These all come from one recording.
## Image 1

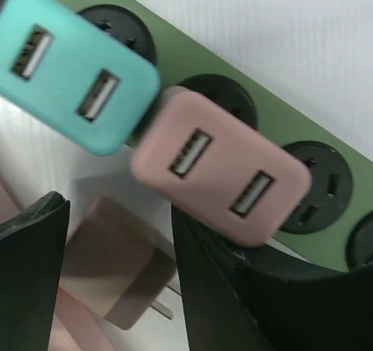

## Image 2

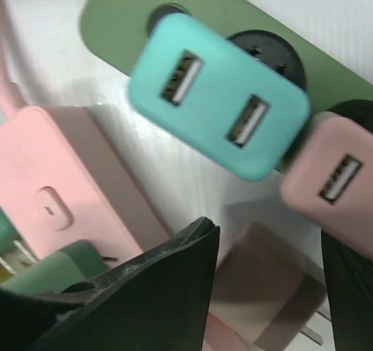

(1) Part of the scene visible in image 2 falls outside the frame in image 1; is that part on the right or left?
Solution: Left
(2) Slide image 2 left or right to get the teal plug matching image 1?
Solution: Left
